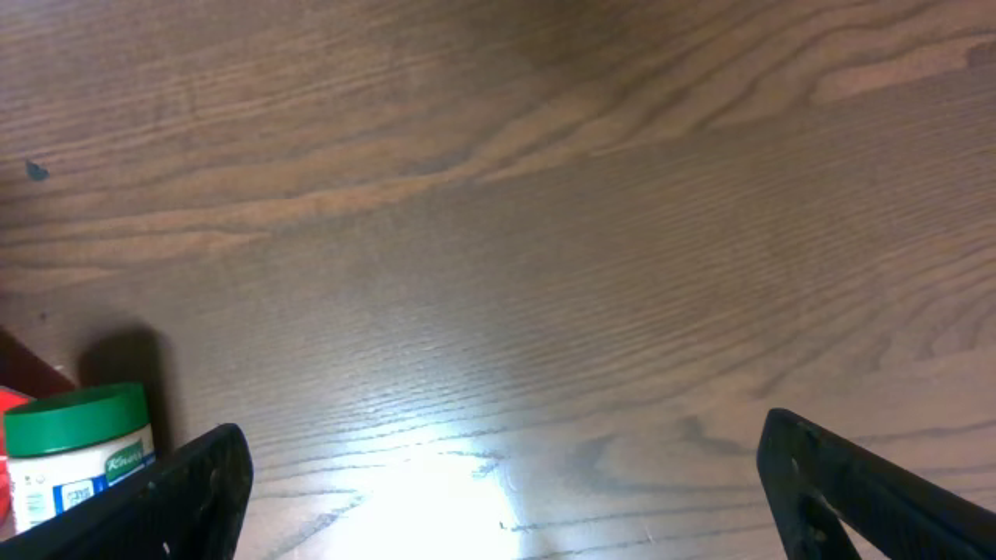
L/R offset to the green-lidded jar from the tips, in inches?
Answer:
9.0 inches to the left
Would moving the gripper 8 inches in its pointing direction leave it still before the green-lidded jar?
Answer:
no
